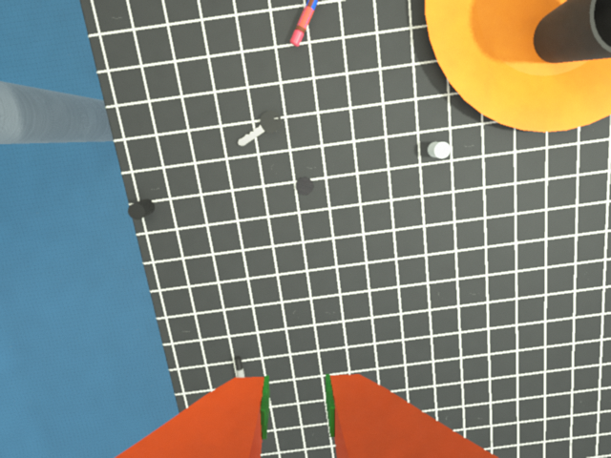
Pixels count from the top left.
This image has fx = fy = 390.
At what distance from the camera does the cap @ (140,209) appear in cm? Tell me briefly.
The camera sees the cap @ (140,209) at a depth of 37.7 cm.
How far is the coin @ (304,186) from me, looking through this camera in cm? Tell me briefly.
The range from the camera to the coin @ (304,186) is 40.0 cm.
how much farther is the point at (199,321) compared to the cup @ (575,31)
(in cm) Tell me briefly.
The point at (199,321) sits deeper in the scene than the cup @ (575,31), by 12.8 cm.
